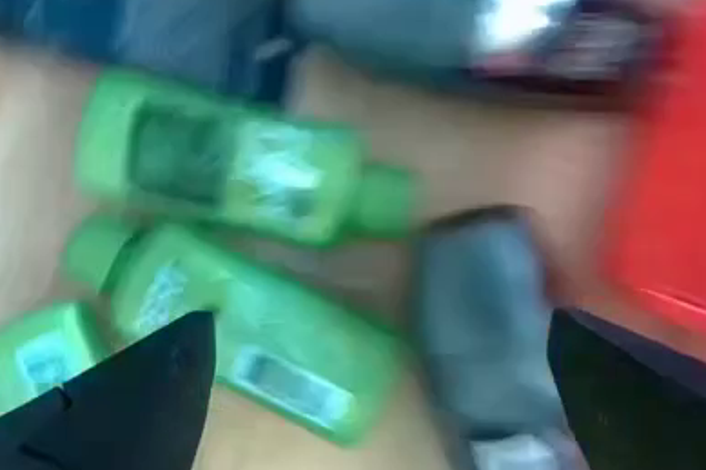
How far do I need to slide sideways to line up with the bottles at (238,313)? Tell me briefly.
Answer: Around 3.7 cm to the left.
remaining TCP advance to the bottles at (238,313)? Tell me briefly.
Answer: About 4.1 cm along the axis.
